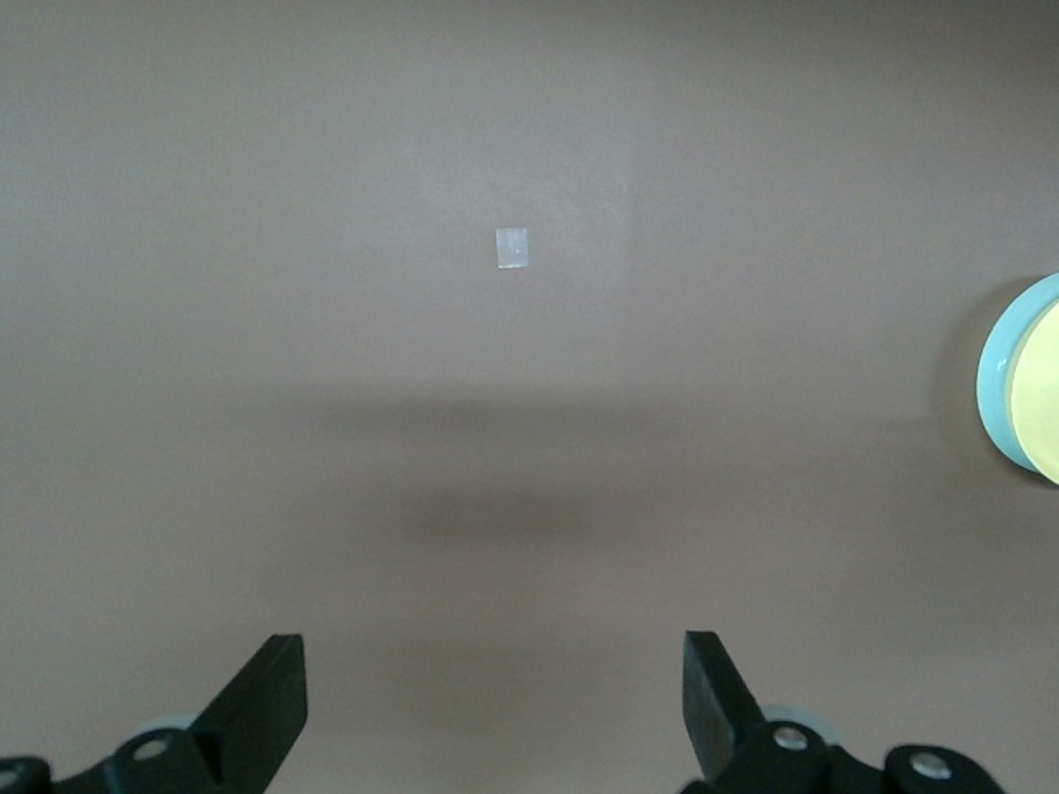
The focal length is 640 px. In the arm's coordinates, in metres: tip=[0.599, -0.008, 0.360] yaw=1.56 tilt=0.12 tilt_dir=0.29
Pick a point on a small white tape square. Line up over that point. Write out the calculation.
Small white tape square: at (513, 240)
Spot straight below the gripper: (505, 391)
Error right in the picture ≈ 0.010 m
Error up in the picture ≈ 0.120 m
Picture right, in the arm's axes = (cos(yaw), sin(yaw)) = (cos(1.56), sin(1.56)) = (0.011, 1.000)
Picture up, in the arm's axes = (-sin(yaw), cos(yaw)) = (-1.000, 0.011)
Move = error right × picture right + error up × picture up = 0.010 × (0.011, 1.000) + 0.120 × (-1.000, 0.011) = (-0.120, 0.011) m
Target = tip + move = (0.599, -0.008) + (-0.120, 0.011) = (0.479, 0.003) m
Distance to move = √((-0.120)² + 0.011²) = 0.121 m
Already lined up (within 0.02 m)? 0.121 ≥ 0.02, so no
